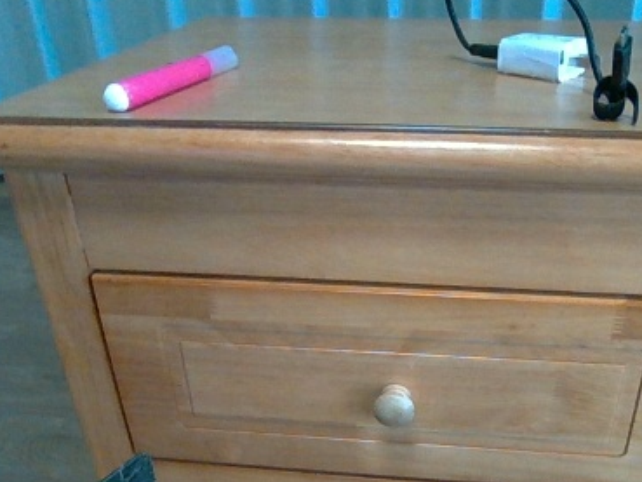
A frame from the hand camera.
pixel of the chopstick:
chopstick not visible
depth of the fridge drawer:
not in view
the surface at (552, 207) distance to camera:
0.35 m
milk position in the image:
milk not visible
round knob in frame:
yep
